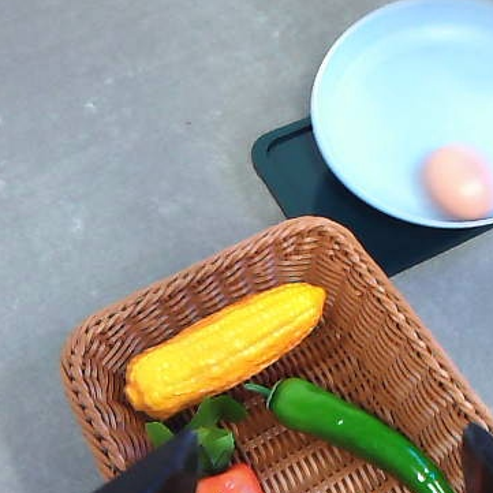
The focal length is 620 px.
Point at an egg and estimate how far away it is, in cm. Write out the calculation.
Position in the image: (460, 185)
Opposite edges: (429, 193), (492, 173)
Size in the image = √((492 − 429)² + (193 − 173)²) = 66 px
Actual size ≈ 5.4 cm
Distance = focal length × actual size ÷ size in the image = 620 × 5.4 ÷ 66 = 50.7 cm
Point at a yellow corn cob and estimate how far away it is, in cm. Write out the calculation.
Position in the image: (223, 348)
Opposite edges: (129, 399), (324, 296)
Size in the image = √((324 − 129)² + (399 − 296)²) = 221 px
Actual size ≈ 13.7 cm
Distance = focal length × actual size ÷ size in the image = 620 × 13.7 ÷ 221 = 38.4 cm
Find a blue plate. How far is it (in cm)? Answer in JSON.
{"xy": [429, 74], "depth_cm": 54.9}
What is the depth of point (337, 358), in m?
0.425
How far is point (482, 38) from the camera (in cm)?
54.3
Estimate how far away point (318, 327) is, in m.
0.439
